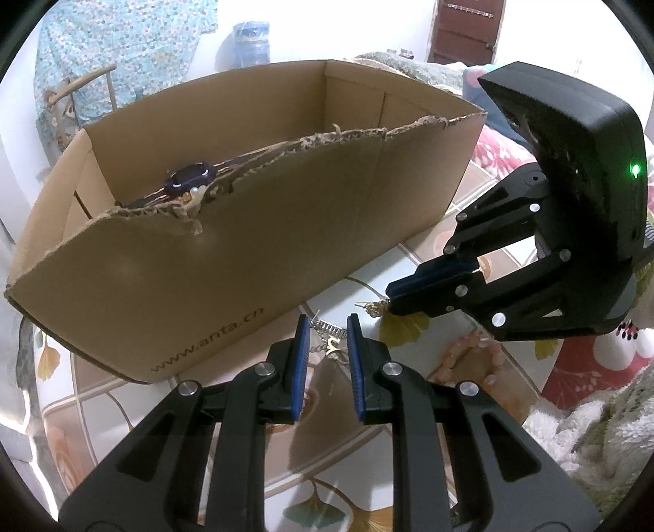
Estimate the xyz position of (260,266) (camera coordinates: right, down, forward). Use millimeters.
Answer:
(-29, 2, 106)

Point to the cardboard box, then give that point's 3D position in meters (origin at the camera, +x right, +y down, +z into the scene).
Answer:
(229, 262), at (-0.038, 0.000, 0.091)

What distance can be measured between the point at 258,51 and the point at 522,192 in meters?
1.79

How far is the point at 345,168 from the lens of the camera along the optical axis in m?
0.10

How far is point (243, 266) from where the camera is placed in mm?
98

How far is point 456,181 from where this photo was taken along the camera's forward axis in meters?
0.19

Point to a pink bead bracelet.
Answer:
(469, 351)

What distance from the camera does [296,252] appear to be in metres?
0.12

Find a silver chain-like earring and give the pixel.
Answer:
[327,333]

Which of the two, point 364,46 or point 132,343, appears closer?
point 132,343

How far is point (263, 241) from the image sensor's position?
0.10 metres

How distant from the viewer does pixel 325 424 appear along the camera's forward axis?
0.12 metres

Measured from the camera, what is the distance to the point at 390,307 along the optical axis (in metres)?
0.14

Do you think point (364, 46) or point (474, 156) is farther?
point (364, 46)

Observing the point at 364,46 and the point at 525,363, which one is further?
the point at 364,46

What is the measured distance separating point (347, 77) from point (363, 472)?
356mm

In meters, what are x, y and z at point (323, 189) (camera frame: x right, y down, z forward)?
(-0.002, -0.028, 0.096)

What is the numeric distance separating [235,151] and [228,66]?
1.70 m

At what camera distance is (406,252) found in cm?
19.7

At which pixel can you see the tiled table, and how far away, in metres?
(359, 286), 0.174 metres

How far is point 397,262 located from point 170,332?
0.16m
